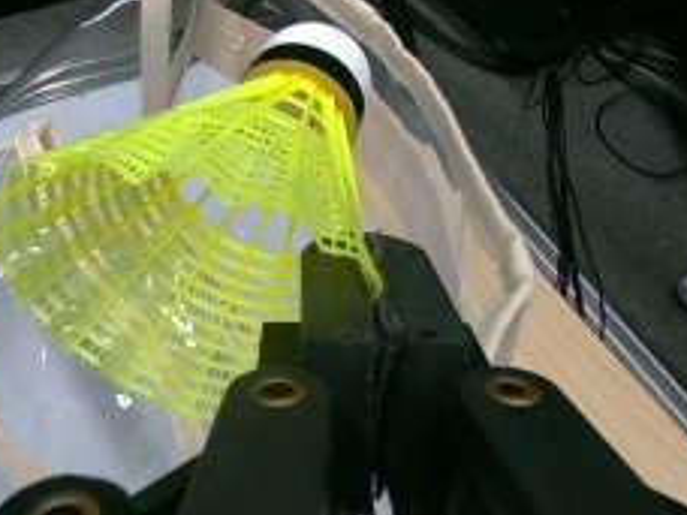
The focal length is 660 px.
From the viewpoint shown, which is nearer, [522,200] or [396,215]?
[396,215]

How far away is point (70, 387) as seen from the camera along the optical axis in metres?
0.32

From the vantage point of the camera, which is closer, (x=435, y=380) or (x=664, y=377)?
(x=435, y=380)

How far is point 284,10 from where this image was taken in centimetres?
24.8

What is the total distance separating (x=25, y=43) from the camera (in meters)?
1.25

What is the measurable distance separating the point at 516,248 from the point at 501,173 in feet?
4.23

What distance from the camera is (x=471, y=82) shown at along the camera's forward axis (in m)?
1.54

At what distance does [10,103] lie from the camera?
24.6cm

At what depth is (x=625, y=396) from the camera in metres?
0.42

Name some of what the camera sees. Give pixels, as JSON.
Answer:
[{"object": "yellow shuttlecock", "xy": [185, 236]}]

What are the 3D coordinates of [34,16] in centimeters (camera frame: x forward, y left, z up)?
(122.0, 59.7, 46.6)

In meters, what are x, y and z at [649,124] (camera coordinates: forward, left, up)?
(1.598, -0.727, 0.317)

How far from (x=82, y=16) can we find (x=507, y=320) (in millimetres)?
193

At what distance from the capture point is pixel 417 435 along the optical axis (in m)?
0.08

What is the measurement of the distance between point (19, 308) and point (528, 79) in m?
1.47

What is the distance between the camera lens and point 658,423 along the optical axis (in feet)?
1.38

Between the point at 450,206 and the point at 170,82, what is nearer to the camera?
the point at 450,206

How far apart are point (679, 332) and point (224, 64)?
1.25 m
